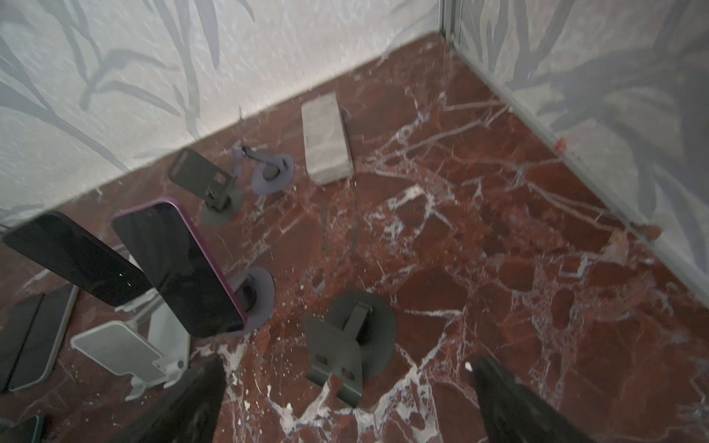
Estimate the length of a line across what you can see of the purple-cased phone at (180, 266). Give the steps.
True size ≈ 14.4 cm
Opposite edges: (139, 207), (227, 332)
Size in pixels = √((227 − 139)² + (332 − 207)²) = 153 px
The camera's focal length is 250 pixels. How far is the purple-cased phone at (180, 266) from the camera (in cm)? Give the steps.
Distance = focal length × true size / size in pixels = 250 × 14.4 / 153 = 23.5 cm
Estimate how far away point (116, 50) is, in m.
0.447
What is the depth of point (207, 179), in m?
0.381
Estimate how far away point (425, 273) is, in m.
0.287
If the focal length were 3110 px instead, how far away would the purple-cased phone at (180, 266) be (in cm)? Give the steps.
Distance = focal length × true size / size in pixels = 3110 × 14.4 / 153 = 292.7 cm
